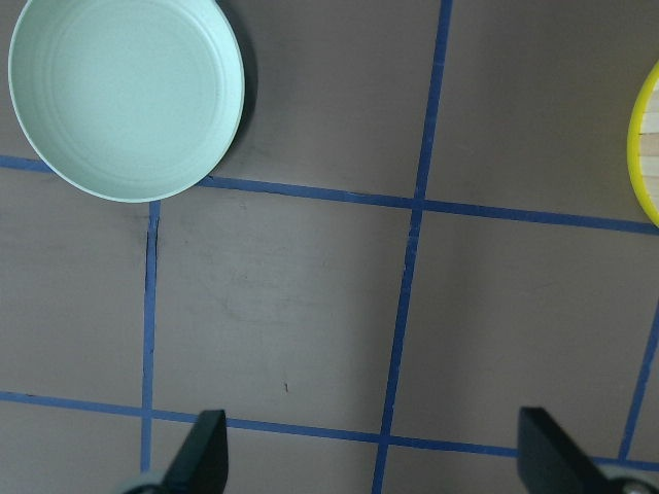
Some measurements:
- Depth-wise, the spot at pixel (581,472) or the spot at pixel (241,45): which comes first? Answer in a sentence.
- That would be the spot at pixel (581,472).
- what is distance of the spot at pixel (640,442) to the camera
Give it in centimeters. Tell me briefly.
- About 47.5 cm.
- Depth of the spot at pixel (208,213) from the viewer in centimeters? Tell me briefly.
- Approximately 44.1 cm.
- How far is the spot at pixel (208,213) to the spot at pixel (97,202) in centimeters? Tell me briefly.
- 10.4 cm
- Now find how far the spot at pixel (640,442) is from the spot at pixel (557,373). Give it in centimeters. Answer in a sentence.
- They're about 11.7 cm apart.
